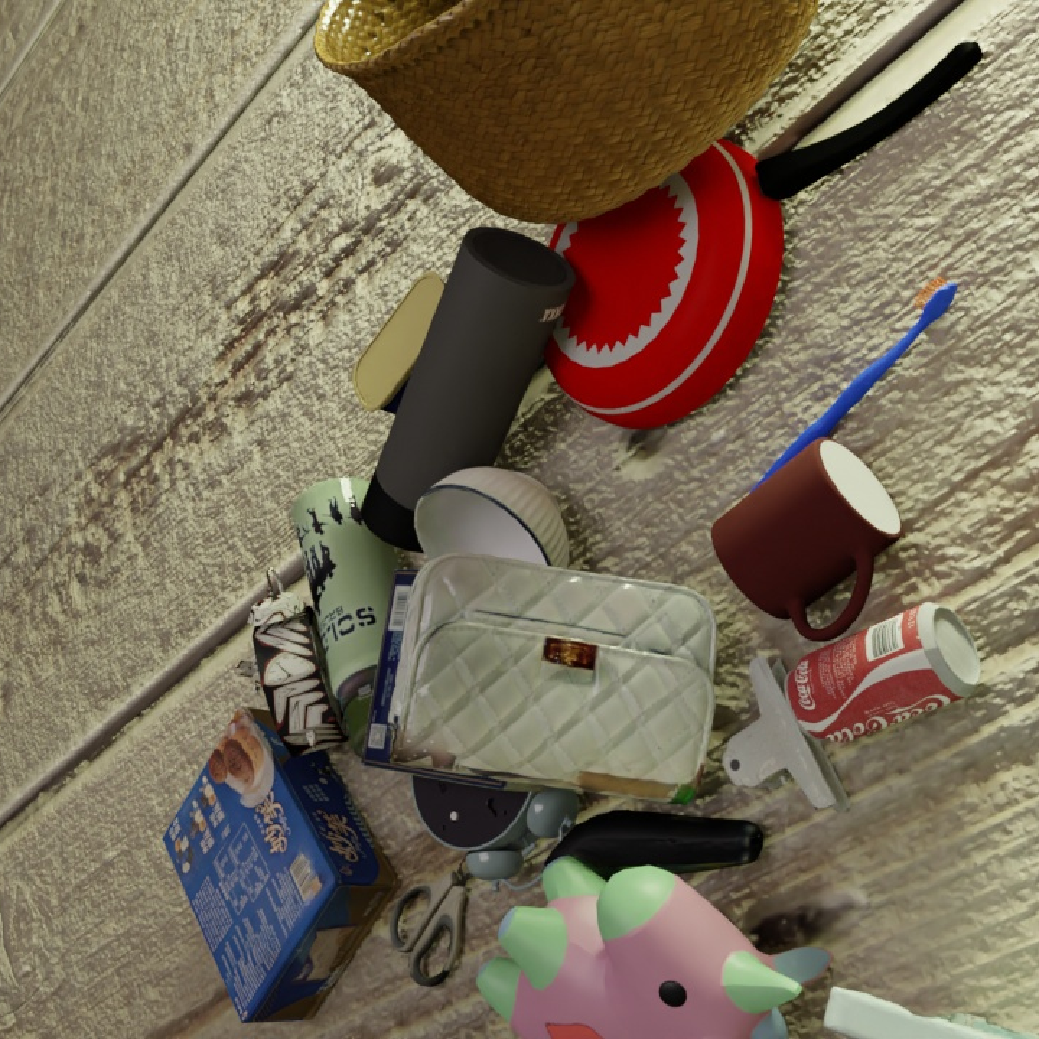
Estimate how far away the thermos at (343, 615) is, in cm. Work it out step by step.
Opposite edges: (300, 493), (359, 753)
Physical size across the view ≈ 21.3 cm
Size in the image = √((359 - 300)² + (753 - 493)²) = 267 px
Focal length ≈ 1320 px
Depth = focal length · physical size / size in the image = 1320 · 21.3 / 267 = 105.3 cm
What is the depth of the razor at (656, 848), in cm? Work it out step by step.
Opposite edges: (554, 848), (765, 837)
Physical size across the view ≈ 13.1 cm
Size in the image = √((765 - 554)² + (848 - 837)²) = 211 px
Depth = focal length · physical size / size in the image = 1320 · 13.1 / 211 = 82.0 cm
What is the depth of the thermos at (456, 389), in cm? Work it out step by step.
Opposite edges: (528, 237), (400, 548)
Physical size across the view ≈ 24.6 cm
Size in the image = √((528 - 400)² + (548 - 237)²) = 336 px
Depth = focal length · physical size / size in the image = 1320 · 24.6 / 336 = 96.6 cm
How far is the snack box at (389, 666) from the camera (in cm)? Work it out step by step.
Opposite edges: (401, 568), (526, 791)
Physical size across the view ≈ 17.6 cm
Size in the image = √((526 - 401)² + (791 - 568)²) = 256 px
Depth = focal length · physical size / size in the image = 1320 · 17.6 / 256 = 90.8 cm
